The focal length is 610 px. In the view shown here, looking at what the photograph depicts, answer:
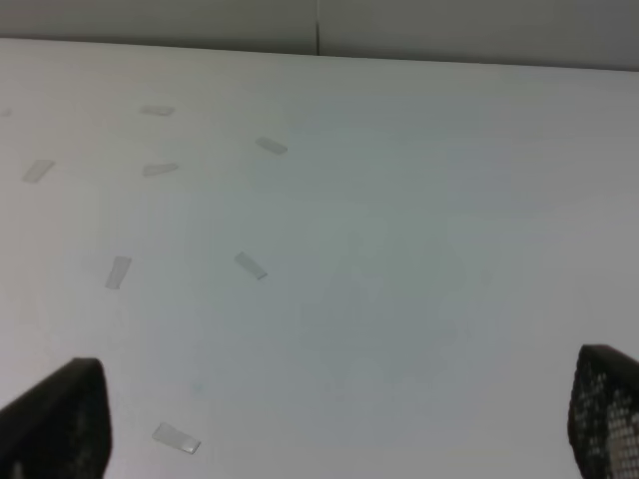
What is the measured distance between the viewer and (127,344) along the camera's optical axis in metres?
0.435

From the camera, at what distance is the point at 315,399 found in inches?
15.94

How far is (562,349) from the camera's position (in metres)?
0.429

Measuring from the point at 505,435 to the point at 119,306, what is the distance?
0.286 meters

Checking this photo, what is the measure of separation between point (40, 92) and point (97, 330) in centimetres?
32.0

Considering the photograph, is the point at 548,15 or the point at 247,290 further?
the point at 548,15

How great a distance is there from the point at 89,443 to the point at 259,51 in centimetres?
65.6

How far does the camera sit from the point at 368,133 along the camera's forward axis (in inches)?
23.21

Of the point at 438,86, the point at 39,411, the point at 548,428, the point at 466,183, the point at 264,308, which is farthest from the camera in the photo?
the point at 438,86

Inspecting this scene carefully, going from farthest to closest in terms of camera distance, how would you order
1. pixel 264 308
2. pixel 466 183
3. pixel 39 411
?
pixel 466 183 → pixel 264 308 → pixel 39 411

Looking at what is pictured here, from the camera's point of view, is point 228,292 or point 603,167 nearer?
point 228,292

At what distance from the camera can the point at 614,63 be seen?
2.148 feet

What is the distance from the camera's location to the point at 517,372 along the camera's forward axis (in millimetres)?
417

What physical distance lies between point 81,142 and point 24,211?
94 millimetres

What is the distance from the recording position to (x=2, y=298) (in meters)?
0.462

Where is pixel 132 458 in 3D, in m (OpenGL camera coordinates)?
(-0.118, -0.136, -0.381)

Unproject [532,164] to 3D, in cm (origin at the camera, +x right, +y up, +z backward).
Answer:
(19.2, 6.9, -55.7)

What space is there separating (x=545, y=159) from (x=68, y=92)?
48.1 cm

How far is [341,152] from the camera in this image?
1.873ft

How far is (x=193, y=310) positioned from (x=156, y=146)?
19.9 cm

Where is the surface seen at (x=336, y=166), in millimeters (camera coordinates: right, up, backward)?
(14, 68, -558)

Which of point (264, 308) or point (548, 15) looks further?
point (548, 15)

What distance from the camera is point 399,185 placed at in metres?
0.541
